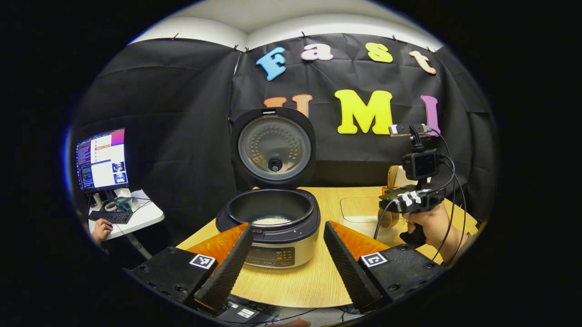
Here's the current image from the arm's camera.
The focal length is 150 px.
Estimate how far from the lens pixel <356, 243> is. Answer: Around 8.9 centimeters.
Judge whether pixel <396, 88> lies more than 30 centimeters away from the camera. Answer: Yep
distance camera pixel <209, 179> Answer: Somewhere near 86.8 centimeters.
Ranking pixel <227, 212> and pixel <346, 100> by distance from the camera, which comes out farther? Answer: pixel <346, 100>
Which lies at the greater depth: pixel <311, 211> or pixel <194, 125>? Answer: Pixel <194, 125>, by depth.
